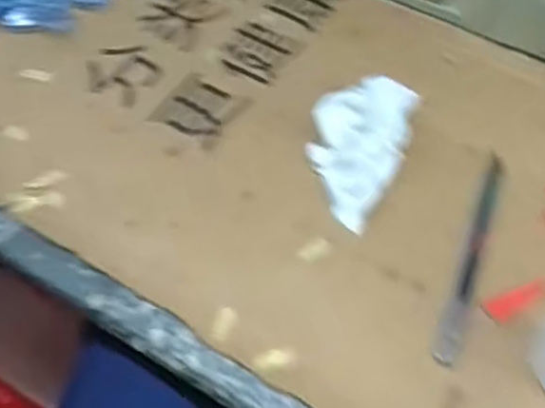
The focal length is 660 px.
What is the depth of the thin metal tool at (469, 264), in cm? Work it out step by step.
Edges: (496, 154), (442, 364)
Real size across the line of sight: about 12.2 cm
Size in the image = sqrt((496 - 442)^2 + (364 - 154)^2) = 217 px
Distance from the camera = focal length * real size / size in the image = 660 * 12.2 / 217 = 37.1 cm
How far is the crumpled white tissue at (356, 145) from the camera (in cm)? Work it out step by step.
Edges: (400, 83), (333, 217)
Real size across the line of sight: about 9.1 cm
Size in the image = sqrt((400 - 333)^2 + (217 - 83)^2) = 150 px
Distance from the camera = focal length * real size / size in the image = 660 * 9.1 / 150 = 40.0 cm
